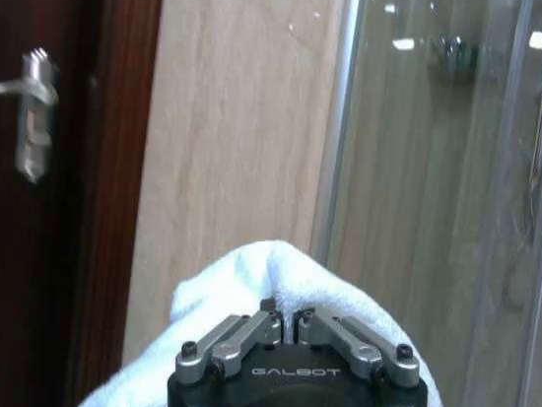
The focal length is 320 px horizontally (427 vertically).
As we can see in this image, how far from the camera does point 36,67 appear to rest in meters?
0.468

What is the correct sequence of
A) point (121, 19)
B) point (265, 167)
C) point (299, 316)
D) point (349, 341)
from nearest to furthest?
point (349, 341) → point (299, 316) → point (121, 19) → point (265, 167)

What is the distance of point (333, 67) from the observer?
833mm

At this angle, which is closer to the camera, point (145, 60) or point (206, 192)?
point (145, 60)

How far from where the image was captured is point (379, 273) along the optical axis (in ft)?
2.497

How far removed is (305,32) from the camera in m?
0.742

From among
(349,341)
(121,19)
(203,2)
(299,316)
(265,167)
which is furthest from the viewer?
(265,167)

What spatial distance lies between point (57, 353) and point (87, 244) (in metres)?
0.140

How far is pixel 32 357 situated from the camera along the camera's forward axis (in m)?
0.516

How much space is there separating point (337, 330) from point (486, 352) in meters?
0.633

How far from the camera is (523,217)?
59.6 cm

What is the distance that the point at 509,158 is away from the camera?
61.1 centimetres

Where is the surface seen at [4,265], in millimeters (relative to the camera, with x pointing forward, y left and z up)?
(478, 405, -71)

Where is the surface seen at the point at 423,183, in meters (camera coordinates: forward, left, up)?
(0.717, -0.339, 0.033)

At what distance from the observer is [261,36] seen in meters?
0.651

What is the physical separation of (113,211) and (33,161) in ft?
0.460

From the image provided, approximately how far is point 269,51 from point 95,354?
523 millimetres

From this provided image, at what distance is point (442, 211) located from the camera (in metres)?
0.684

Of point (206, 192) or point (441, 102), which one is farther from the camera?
point (441, 102)

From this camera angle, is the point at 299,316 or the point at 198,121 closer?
the point at 299,316

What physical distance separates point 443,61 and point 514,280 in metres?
0.369

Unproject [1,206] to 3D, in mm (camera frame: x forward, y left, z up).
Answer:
(466, 400, -3)

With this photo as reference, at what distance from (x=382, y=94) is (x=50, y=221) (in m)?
0.729
